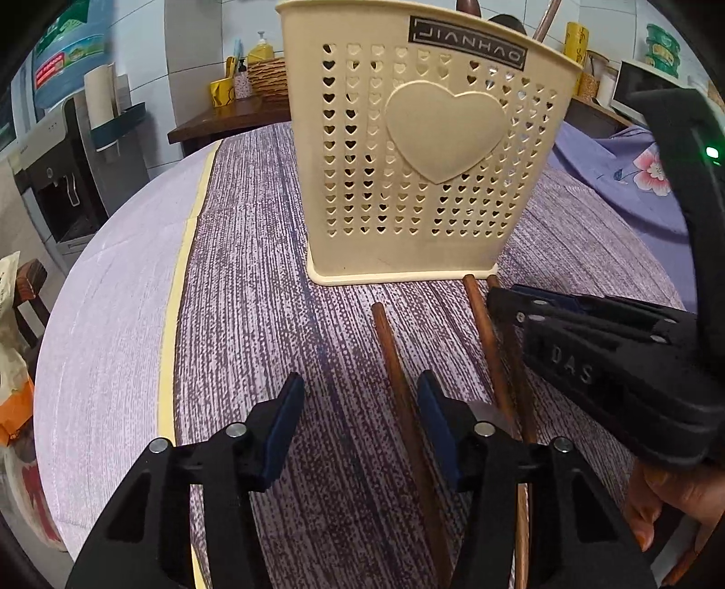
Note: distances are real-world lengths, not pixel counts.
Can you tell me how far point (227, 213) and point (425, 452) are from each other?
9.37 inches

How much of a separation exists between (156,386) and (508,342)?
0.205m

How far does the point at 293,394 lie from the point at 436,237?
112 millimetres

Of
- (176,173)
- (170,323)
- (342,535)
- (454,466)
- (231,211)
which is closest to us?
(454,466)

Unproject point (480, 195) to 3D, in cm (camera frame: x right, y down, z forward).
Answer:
(6.3, -5.8, 13.0)

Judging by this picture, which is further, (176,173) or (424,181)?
(176,173)

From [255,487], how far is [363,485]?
5.6 centimetres

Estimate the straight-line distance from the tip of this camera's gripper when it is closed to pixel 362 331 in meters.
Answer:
0.029

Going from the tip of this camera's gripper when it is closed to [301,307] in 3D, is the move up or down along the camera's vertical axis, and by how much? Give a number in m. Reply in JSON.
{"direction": "up", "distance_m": 0.033}

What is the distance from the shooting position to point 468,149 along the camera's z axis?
0.107m

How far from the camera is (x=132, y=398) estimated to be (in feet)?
0.367

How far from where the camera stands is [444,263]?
17.0 cm

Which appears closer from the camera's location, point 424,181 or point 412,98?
point 412,98

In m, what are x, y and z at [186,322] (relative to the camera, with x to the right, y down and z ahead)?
(-0.109, 0.011, 0.148)

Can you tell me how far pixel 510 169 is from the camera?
11.7cm

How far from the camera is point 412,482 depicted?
102 mm

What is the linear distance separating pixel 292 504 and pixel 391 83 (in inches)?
6.91

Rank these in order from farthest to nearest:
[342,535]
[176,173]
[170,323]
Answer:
1. [176,173]
2. [170,323]
3. [342,535]

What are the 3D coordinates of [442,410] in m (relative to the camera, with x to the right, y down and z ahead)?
(0.027, 0.036, 0.087)

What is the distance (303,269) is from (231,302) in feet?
0.171

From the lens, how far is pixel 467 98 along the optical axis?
0.086m

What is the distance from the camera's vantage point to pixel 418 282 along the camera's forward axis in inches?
6.93

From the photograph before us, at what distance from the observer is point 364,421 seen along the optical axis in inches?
4.72

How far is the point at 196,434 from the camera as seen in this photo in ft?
0.354

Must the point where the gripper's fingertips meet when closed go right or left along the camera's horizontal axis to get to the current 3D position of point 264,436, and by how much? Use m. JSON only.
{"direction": "left", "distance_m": 0.030}

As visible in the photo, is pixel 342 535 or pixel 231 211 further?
pixel 231 211

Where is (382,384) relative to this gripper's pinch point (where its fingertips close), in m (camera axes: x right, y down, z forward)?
(0.010, 0.004, 0.001)
